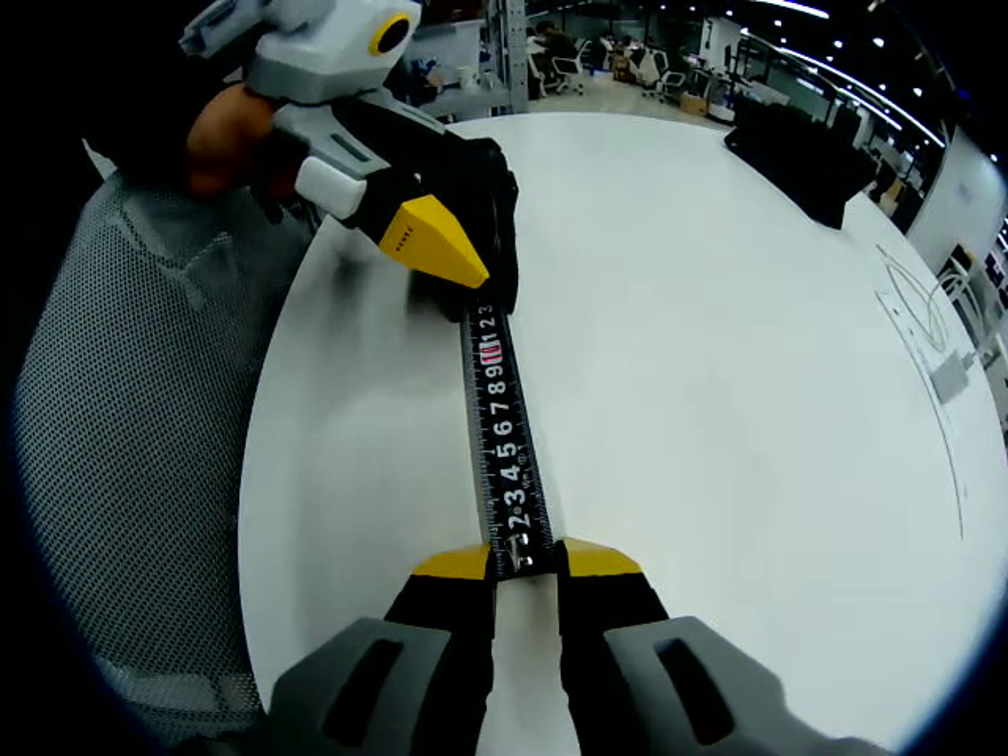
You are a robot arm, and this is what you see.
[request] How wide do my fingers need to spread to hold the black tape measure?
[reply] About 1 in.
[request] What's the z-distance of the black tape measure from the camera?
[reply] About 5 in.
